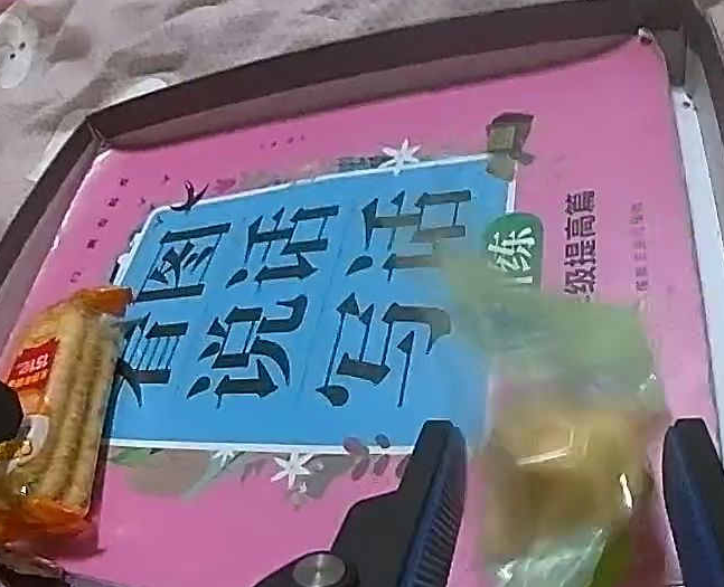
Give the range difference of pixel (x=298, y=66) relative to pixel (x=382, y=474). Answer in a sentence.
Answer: It's 5 in farther away.
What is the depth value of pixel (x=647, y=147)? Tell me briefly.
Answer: 8 in.
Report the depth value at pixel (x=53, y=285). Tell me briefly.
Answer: Roughly 12 in.
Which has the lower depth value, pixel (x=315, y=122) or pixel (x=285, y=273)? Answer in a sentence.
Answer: It's pixel (x=285, y=273).
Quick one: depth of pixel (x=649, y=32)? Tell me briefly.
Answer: About 9 in from the camera.
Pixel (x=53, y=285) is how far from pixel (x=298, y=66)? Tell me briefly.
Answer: Best guess: 6 in.
